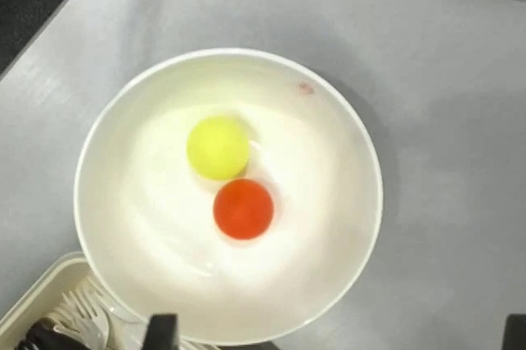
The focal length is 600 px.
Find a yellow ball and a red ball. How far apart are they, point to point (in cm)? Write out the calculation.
Yellow ball: at (219, 149), depth ≈ 36.3 cm
Red ball: at (243, 209), depth ≈ 37.8 cm
Gap across the image ≈ 3.9 cm
Depth gap = 37.8 - 36.3 = 1.5 cm
Total distance = sqrt(gap across the image^2 + depth gap^2) = sqrt(3.9^2 + 1.5^2) = 4.2 cm
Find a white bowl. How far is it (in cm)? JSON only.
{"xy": [316, 249], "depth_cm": 38.8}
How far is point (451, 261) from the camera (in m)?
0.430
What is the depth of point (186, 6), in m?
0.374
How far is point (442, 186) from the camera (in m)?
0.410
